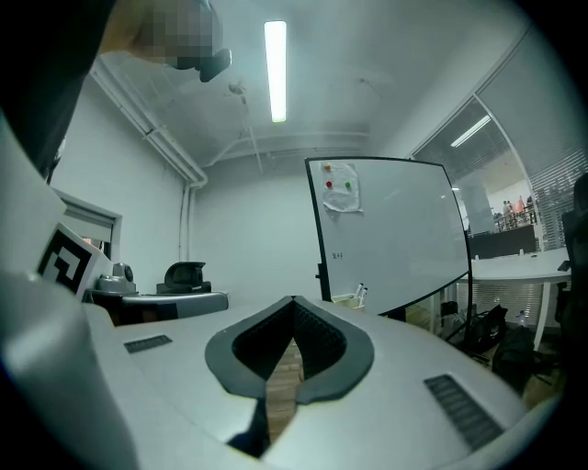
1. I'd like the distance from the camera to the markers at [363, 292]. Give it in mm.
529 mm
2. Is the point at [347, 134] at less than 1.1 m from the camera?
nope
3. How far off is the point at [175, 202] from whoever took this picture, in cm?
198.4 cm
